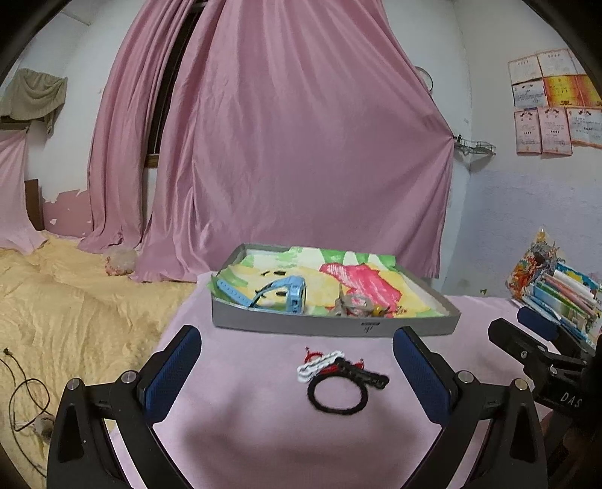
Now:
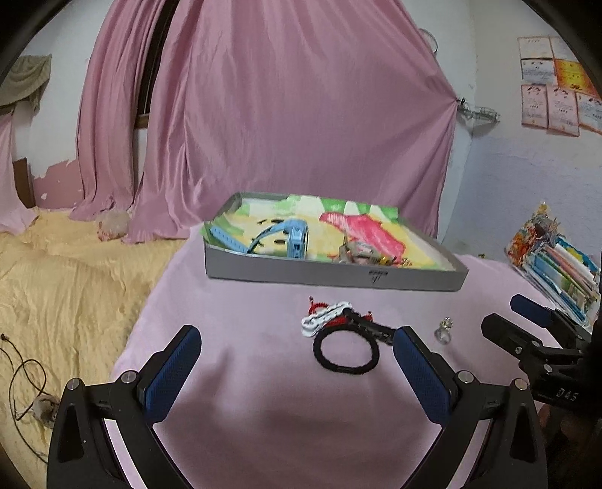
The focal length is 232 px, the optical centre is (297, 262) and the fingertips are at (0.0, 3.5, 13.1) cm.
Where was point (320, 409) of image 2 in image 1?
[312, 443]
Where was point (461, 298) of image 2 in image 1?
[454, 341]
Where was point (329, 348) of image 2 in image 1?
[322, 392]
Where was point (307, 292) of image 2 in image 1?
[304, 342]
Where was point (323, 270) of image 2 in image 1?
[318, 323]
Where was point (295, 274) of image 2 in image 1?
[293, 326]
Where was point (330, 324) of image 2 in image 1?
[324, 372]
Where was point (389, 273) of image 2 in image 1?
[381, 323]
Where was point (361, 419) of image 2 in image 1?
[348, 452]
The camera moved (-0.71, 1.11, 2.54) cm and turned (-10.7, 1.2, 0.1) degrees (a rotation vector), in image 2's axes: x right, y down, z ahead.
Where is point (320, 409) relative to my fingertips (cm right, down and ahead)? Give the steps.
Match in image 1: (312, 443)
Lens distortion: too large to triangulate
Estimated depth ≈ 12.5 cm
Right of the camera ≈ 1.5 cm
Down from the camera ≈ 9.3 cm
From the fingertips = (right, down, depth) − fingertips = (1.5, 9.3, 12.5) − (0.0, 3.5, 13.1) = (1.5, 5.8, -0.6) cm
Would the fingertips close on that exact spot? no
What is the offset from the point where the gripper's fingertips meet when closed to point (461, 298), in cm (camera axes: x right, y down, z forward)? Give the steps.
Match in image 1: (454, 341)
Lens distortion: significant, but it mostly cancels in the depth
Corrected for the turn = (454, 341) rotated by (10.7, -1.2, -0.1) degrees = (441, 294)
Shift in x = 441 − 461 = -20 px
Pixels from centre = 441 − 297 = 144 px
Depth = (focal length × move right − pixels from centre × move ahead) ÷ shift = (232 × (-0.71) − 144 × 2.54) ÷ (-20) = (-164.72 − 365.76) ÷ (-20) = -530.48 ÷ (-20) = 26.5 cm
Right of the camera ≈ 23.0 cm
Down from the camera ≈ 5.2 cm
From the fingertips = (right, down, depth) − fingertips = (23.0, 5.2, 26.5) − (0.0, 3.5, 13.1) = (23.0, 1.7, 13.4) cm
Would the fingertips close on that exact spot? no
